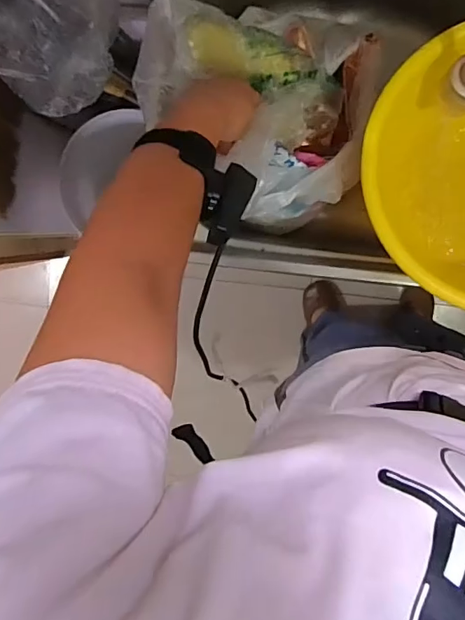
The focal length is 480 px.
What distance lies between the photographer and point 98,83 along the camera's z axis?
0.63 meters

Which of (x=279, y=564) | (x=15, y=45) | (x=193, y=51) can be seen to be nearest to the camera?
(x=279, y=564)

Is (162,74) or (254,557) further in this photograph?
(162,74)

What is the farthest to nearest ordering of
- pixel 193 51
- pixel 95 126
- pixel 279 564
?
pixel 95 126
pixel 193 51
pixel 279 564

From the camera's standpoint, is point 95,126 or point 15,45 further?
point 95,126

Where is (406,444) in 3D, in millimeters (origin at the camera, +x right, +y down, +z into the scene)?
(96, 73, 263)

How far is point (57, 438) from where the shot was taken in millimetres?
222

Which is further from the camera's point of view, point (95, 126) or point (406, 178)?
point (95, 126)

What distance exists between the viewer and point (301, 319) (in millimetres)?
1285

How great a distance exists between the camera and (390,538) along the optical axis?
0.22 metres

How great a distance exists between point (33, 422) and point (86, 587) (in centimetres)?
7.3

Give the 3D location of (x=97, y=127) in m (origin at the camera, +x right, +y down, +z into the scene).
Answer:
(-0.285, -0.396, 1.023)

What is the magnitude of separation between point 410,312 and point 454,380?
0.87 metres

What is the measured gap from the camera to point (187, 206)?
0.36 m

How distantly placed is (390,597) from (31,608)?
0.441 ft

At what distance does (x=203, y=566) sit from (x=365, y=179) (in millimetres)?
355

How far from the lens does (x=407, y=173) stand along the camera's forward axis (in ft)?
1.64

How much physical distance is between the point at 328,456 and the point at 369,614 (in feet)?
0.22

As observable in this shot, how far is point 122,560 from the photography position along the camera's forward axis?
20.1cm

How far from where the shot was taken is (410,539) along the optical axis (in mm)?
221

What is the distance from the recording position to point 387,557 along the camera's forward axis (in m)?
0.21

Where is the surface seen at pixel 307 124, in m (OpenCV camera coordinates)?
(0.088, -0.216, 0.527)

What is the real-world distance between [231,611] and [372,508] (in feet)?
0.25
